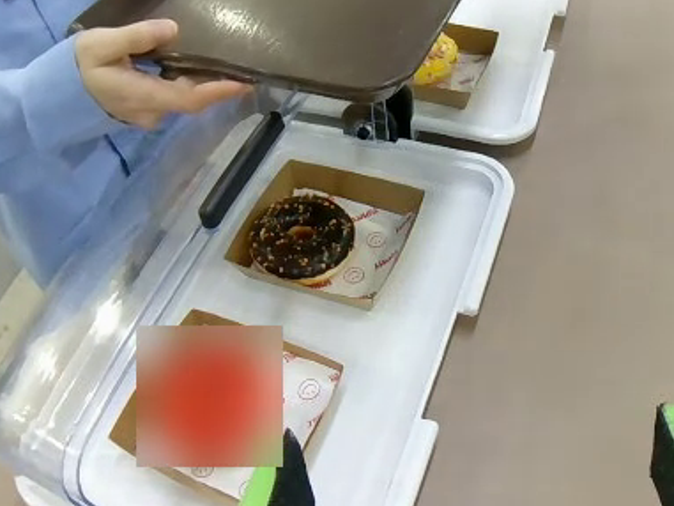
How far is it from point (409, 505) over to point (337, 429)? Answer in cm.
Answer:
8.5 cm or so.
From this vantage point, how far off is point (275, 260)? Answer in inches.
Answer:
It's 21.2 in away.
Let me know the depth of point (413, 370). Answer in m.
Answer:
Roughly 0.490 m.
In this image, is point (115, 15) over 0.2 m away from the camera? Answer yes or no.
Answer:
yes
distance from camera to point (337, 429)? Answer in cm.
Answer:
Depth: 46.8 cm.
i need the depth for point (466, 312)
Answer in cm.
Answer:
Estimated at 49.9 cm.
